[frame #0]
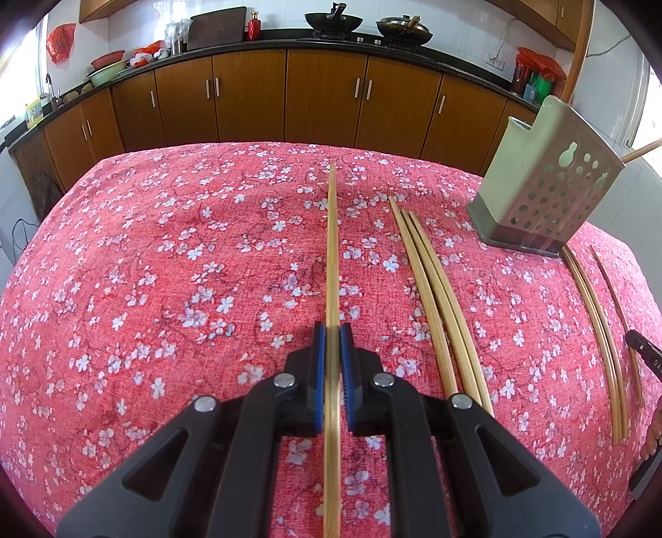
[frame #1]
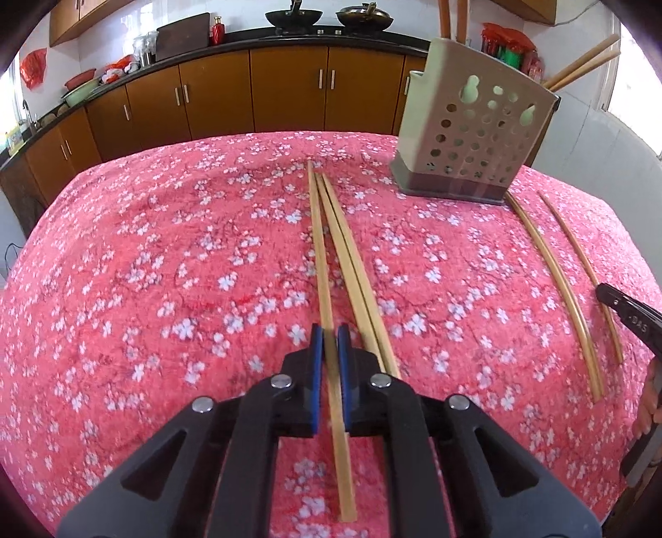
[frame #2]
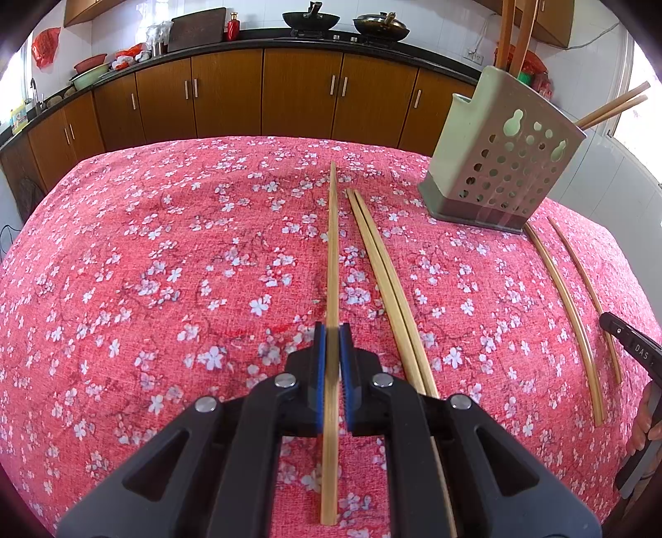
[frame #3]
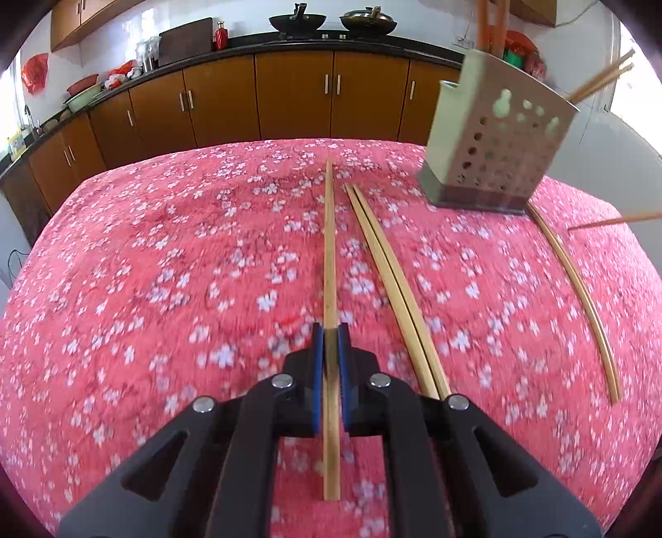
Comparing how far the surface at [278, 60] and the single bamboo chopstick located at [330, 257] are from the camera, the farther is the surface at [278, 60].
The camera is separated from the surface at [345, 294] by 5.8 in.
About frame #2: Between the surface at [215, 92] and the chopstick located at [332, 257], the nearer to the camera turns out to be the chopstick located at [332, 257].
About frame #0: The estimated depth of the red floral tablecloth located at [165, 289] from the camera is 5.2 in.
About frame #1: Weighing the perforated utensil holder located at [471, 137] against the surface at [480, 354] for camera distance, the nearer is the surface at [480, 354].
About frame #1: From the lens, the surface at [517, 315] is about 5.5 in away.
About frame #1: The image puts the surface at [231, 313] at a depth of 5.3 in.
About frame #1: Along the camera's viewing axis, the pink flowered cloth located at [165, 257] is 6.1 in out.
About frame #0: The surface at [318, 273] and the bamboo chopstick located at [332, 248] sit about 0.8 in from each other.
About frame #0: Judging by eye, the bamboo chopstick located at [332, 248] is 6.4 in from the camera.
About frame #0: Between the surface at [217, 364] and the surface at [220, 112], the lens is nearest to the surface at [217, 364].
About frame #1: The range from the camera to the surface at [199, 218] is 7.1 in.
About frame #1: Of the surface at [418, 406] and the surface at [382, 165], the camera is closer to the surface at [418, 406].
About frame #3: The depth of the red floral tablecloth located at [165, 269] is 5.9 in.
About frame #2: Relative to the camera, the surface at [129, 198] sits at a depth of 7.0 in.
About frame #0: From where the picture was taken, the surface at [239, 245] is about 6.4 in away.
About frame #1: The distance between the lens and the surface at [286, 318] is 5.3 in.
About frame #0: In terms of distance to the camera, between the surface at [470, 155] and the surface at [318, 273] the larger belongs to the surface at [470, 155].
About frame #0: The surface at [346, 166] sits 9.5 in from the camera.
